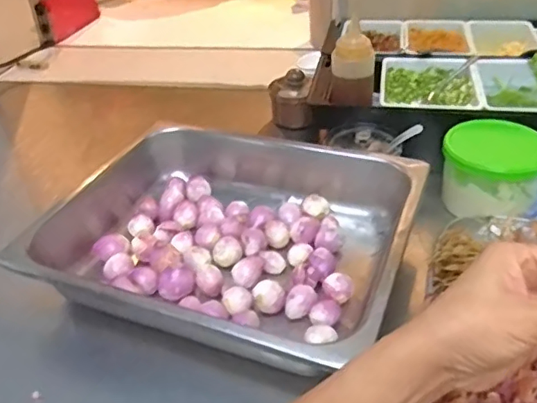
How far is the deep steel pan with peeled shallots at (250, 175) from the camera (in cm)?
54.0
